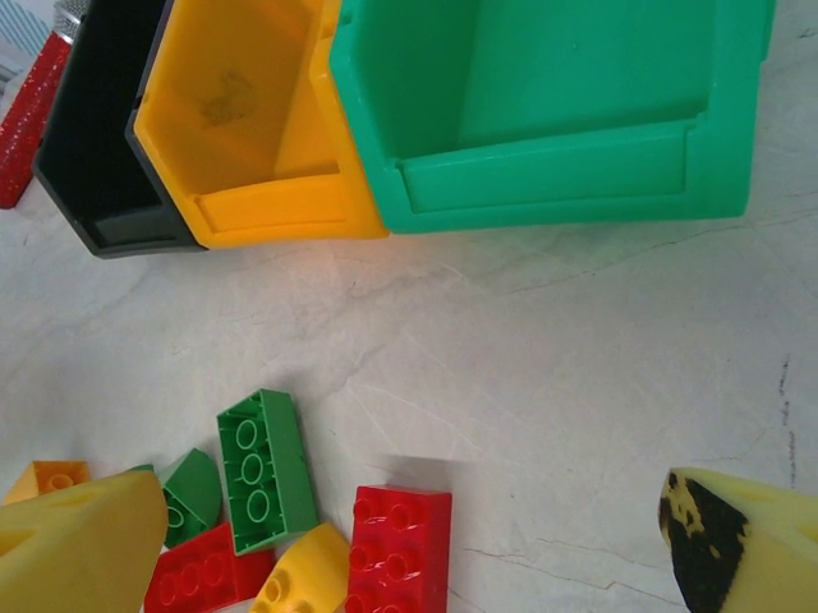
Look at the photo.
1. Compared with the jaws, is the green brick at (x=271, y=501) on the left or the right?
Left
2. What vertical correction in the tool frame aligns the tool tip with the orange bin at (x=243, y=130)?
3.9 centimeters up
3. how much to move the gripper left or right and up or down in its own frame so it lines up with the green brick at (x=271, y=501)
5.7 centimeters left, then 9.3 centimeters down
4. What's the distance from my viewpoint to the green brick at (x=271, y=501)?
21.0 centimeters
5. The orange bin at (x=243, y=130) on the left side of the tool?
Yep
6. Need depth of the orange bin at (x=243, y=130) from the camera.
27.6 centimeters
